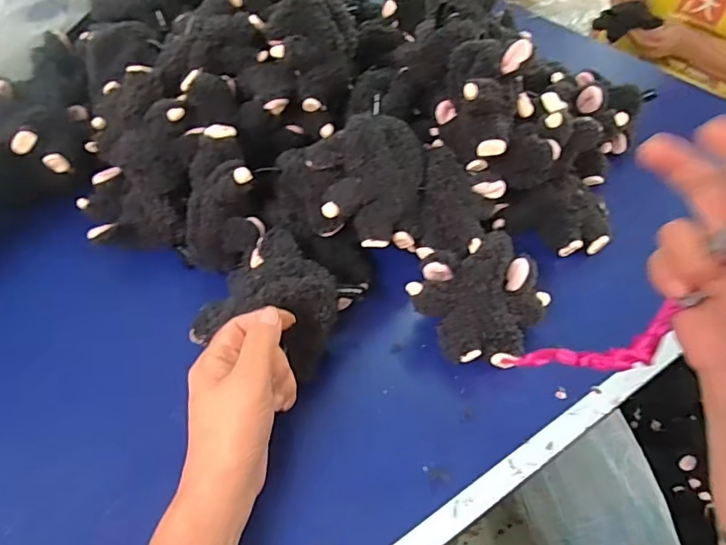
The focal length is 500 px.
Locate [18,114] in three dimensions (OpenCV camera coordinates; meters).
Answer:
(-0.350, -0.160, 0.510)

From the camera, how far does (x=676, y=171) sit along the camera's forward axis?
0.311 metres

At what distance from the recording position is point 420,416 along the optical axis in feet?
1.333

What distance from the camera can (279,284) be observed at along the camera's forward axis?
1.319 feet

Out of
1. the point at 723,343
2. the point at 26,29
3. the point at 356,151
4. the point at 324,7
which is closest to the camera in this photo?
the point at 723,343

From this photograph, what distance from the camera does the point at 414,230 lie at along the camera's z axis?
0.468 m

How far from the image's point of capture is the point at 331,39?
501mm

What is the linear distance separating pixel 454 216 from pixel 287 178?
0.524ft

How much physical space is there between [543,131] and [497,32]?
20.0 cm

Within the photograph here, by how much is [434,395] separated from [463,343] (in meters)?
0.050

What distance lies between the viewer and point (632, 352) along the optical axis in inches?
13.16

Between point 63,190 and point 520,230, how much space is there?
487 mm

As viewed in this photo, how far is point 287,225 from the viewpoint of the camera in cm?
47.1

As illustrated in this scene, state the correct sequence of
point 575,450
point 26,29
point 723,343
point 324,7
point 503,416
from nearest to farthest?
point 723,343 < point 503,416 < point 324,7 < point 26,29 < point 575,450

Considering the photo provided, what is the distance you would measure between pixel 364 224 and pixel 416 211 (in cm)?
5.5

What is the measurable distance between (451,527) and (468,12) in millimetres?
500

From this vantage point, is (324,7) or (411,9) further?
(411,9)

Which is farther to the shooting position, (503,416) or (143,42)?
(143,42)

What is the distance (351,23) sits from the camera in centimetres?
52.5

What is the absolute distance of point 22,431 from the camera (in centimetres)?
40.5

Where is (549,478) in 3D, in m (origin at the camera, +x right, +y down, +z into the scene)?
(0.290, 0.319, 0.783)

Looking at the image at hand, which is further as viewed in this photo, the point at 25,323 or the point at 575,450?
the point at 575,450

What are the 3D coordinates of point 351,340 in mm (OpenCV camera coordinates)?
(-11, 60, 447)
